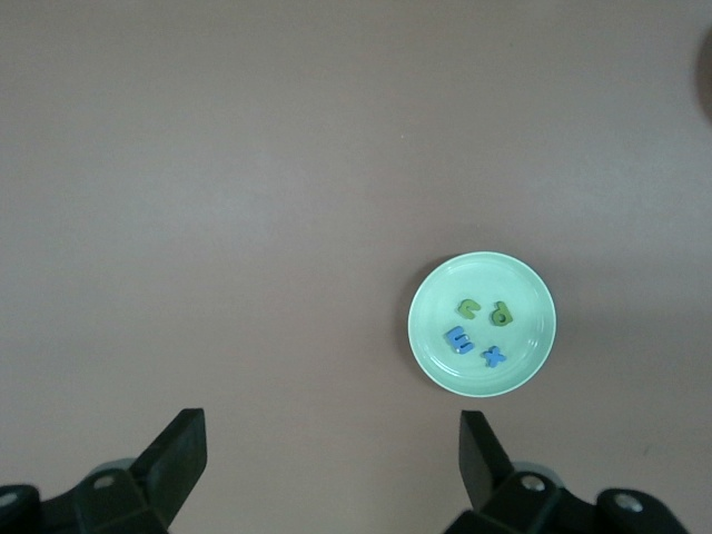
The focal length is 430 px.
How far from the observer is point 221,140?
1.930 feet

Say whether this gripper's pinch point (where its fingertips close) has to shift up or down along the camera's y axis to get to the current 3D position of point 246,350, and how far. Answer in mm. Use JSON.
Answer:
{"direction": "down", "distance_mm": 51}

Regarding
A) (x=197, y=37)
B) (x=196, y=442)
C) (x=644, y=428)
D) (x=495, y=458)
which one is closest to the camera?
(x=495, y=458)

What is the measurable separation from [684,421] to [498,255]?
0.371 m

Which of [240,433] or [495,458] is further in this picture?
[240,433]

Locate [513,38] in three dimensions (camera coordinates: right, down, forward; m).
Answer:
(0.206, -0.312, 0.571)

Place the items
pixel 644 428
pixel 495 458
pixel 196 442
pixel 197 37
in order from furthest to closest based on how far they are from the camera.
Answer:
pixel 644 428, pixel 197 37, pixel 196 442, pixel 495 458

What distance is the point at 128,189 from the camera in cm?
59.5

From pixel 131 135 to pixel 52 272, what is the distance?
22.5cm

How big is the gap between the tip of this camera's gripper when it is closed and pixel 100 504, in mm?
84

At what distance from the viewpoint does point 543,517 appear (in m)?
0.092

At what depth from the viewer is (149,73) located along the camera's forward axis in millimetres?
581

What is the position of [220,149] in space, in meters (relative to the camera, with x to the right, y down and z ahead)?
(-0.190, -0.167, 0.589)

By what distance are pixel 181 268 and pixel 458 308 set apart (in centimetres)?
39.2

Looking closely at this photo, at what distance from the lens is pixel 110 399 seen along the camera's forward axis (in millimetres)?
623

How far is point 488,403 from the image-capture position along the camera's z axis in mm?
616

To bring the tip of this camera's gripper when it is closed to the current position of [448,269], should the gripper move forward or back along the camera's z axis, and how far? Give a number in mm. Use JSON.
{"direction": "forward", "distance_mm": 423}

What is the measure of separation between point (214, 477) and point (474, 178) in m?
0.571

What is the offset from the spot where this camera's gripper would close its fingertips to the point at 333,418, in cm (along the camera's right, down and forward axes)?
(-2.8, 15.0, 45.7)

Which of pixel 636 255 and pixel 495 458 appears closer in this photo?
pixel 495 458

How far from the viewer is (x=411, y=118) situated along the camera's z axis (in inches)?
22.93

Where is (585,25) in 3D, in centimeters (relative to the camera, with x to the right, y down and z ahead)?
(30.1, -32.8, 56.8)

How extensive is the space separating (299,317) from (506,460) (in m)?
0.507

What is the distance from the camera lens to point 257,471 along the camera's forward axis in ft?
2.068

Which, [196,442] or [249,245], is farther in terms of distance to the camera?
[249,245]

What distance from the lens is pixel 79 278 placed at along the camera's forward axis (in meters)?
0.608

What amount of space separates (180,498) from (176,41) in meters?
0.617
